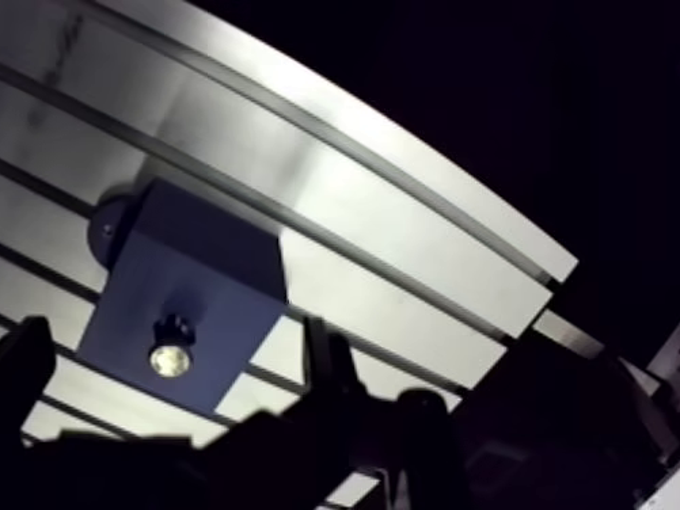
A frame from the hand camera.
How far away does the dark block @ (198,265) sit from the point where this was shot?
21.4 centimeters, roughly.

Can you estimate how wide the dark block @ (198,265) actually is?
That'd be about 7.3 centimeters.

